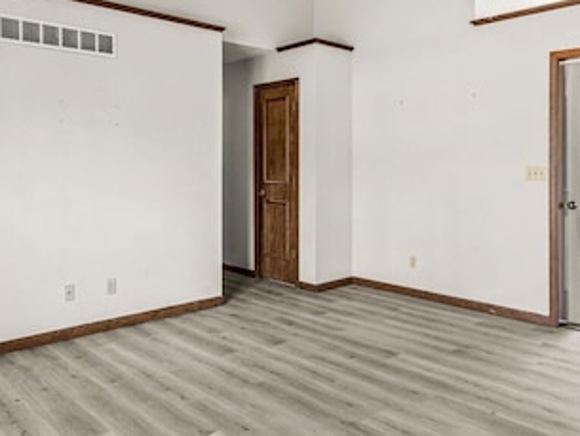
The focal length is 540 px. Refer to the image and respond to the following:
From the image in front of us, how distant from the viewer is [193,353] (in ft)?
13.2

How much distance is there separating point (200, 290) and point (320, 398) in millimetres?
2246

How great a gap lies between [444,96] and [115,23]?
10.0 feet

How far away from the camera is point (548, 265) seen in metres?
4.44

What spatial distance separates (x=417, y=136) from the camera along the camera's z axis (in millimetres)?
5355

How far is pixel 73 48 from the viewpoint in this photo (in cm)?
424

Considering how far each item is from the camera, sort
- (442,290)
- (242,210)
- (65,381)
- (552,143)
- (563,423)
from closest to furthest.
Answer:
1. (563,423)
2. (65,381)
3. (552,143)
4. (442,290)
5. (242,210)

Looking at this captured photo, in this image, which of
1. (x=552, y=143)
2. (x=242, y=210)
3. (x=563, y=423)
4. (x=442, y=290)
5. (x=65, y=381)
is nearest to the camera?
(x=563, y=423)

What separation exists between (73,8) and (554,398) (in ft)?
14.3

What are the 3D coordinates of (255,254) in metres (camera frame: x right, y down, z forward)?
(-0.39, 0.41, 6.51)

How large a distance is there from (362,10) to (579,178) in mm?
2898

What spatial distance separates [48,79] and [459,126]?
11.7 ft

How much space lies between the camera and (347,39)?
598cm

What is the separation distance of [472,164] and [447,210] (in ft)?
1.68

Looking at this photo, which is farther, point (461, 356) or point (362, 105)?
point (362, 105)

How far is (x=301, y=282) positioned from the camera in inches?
231

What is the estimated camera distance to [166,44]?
4.77 metres

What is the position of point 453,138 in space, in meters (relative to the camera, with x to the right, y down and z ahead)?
(1.58, -0.78, 5.05)

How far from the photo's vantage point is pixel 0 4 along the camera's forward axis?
3889mm

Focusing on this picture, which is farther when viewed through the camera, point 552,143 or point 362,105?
point 362,105

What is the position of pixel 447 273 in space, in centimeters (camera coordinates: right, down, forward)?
(154, 52, 519)

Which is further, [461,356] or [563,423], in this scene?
[461,356]

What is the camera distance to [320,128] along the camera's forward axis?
5685 mm
